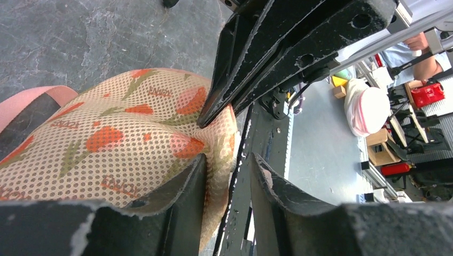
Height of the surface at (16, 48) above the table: 0.00 m
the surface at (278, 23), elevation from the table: 0.22 m
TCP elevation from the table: 0.16 m
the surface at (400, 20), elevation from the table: 0.26 m
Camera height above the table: 0.27 m
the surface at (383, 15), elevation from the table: 0.26 m
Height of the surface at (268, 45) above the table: 0.21 m
